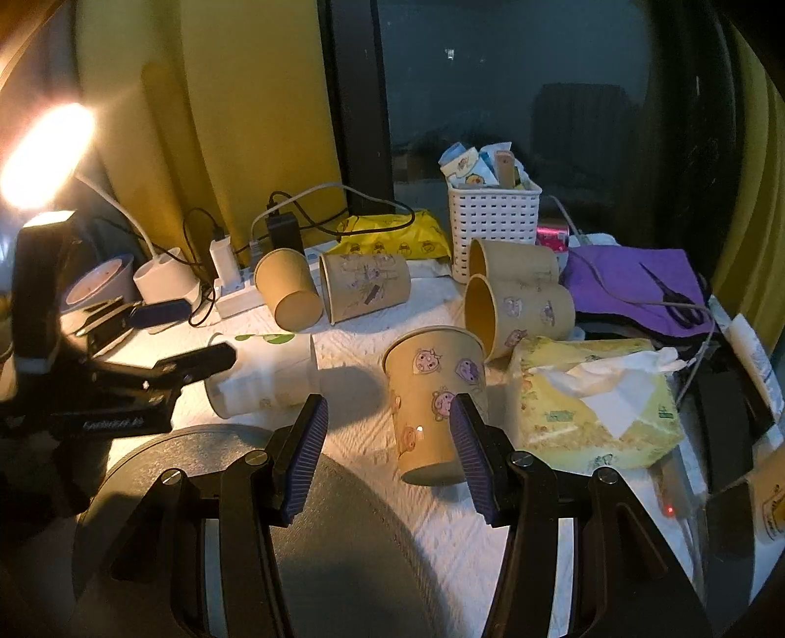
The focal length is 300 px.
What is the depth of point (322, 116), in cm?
29.1
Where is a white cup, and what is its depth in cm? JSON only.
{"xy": [274, 371], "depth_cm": 20.0}
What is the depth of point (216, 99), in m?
0.240
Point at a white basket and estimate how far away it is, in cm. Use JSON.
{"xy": [486, 213], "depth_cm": 29.1}
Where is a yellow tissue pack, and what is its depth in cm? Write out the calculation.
Position in the image: (421, 240)
Edge pixels: (340, 240), (443, 233)
Size in pixels = sqrt((443 - 340)^2 + (240 - 233)^2) = 103 px
Real size ≈ 12.0 cm
Depth = focal length * real size / size in pixels = 300 * 12.0 / 103 = 35.0 cm
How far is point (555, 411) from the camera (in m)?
0.146
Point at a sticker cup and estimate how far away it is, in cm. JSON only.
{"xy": [505, 313], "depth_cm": 20.7}
